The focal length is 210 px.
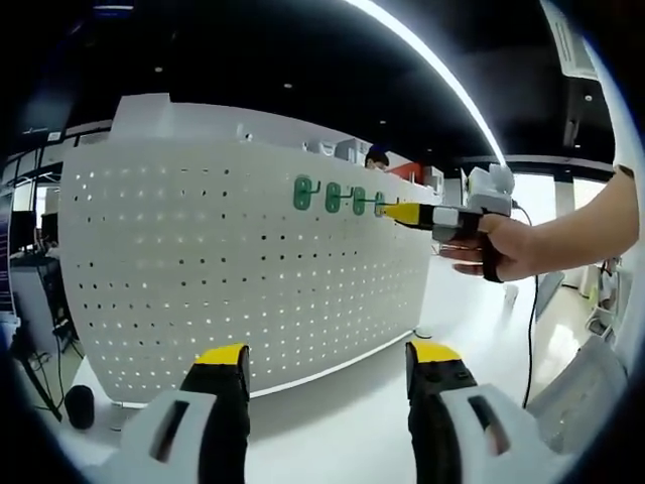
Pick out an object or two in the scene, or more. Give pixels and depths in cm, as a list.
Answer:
- upright pegboard [202, 262]: 21.8 cm
- white worktop [353, 424]: 23.0 cm

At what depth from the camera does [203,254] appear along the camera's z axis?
0.711ft

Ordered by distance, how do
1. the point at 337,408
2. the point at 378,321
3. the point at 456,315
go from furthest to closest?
the point at 456,315 > the point at 378,321 > the point at 337,408

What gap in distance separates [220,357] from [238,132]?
2323mm

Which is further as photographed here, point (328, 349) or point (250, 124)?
point (250, 124)

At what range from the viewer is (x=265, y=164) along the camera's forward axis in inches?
9.59

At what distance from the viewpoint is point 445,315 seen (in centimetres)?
60.5

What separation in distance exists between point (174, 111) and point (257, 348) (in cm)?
300.9

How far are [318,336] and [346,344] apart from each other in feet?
0.241

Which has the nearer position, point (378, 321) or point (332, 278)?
point (332, 278)

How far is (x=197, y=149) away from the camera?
19.2 cm

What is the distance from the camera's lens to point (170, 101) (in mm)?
1728

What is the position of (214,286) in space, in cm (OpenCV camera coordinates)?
(-13.4, 4.9, 22.8)

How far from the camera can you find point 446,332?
49.6cm

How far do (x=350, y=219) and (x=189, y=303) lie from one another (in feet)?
0.848

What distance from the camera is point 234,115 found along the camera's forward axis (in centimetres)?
226.3

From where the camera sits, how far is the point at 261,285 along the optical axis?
0.264 meters

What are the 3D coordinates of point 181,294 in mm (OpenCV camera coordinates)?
(-169, 57, 205)
